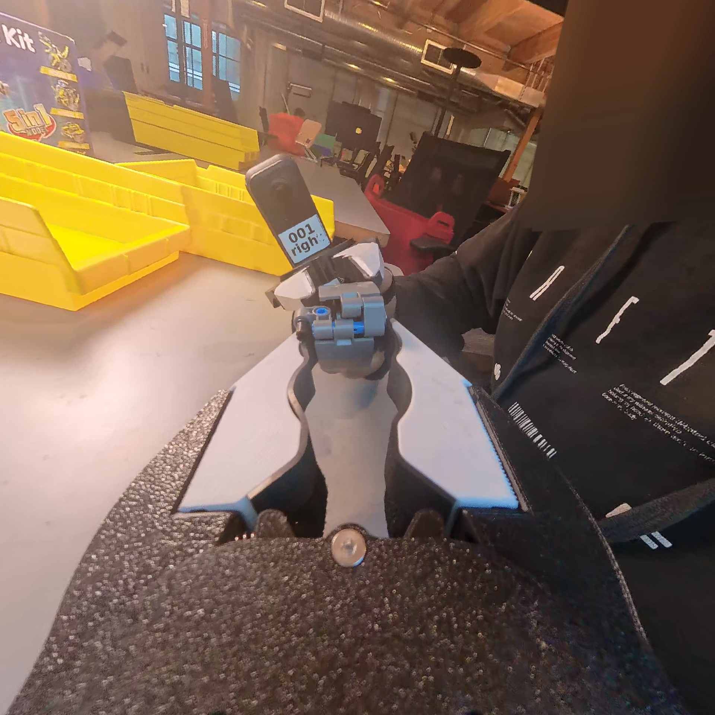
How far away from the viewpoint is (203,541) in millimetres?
56

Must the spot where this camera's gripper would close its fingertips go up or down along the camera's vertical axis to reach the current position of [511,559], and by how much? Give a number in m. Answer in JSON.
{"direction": "down", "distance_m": 0.051}

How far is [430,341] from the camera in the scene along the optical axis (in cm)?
40.6

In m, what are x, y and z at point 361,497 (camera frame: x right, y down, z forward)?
(0.003, 0.104, 0.222)

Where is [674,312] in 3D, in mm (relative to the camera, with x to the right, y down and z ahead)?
(170, -24, 161)

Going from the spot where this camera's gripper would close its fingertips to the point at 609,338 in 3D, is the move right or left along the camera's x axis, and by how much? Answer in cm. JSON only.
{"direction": "right", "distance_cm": 15.8}

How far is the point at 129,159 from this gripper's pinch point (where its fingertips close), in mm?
838

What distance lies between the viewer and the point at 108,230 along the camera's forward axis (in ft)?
1.435

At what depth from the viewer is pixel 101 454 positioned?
19.9 centimetres

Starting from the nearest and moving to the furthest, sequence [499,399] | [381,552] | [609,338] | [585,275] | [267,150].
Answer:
[381,552] < [609,338] < [585,275] < [499,399] < [267,150]

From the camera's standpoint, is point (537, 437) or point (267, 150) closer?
point (537, 437)

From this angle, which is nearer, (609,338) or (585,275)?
(609,338)

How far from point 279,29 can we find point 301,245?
19.896 feet

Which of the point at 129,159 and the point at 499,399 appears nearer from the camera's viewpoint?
the point at 499,399

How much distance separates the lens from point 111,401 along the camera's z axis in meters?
0.233

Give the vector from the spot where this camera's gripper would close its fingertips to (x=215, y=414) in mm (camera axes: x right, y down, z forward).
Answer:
(-40, 30, -68)

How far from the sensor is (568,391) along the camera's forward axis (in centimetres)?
20.4

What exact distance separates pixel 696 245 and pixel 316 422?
0.274 m

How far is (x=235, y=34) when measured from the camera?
404.9 centimetres

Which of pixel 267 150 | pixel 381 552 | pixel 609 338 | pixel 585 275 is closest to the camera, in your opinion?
pixel 381 552

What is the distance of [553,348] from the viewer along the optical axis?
0.226 meters

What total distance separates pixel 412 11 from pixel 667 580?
6817mm

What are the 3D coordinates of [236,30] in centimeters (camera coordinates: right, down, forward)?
(-163.7, -442.7, 406.4)

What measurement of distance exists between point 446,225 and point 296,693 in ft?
4.221

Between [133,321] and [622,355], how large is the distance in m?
0.417

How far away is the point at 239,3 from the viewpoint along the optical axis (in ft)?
13.066

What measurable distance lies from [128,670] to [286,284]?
17.7 cm
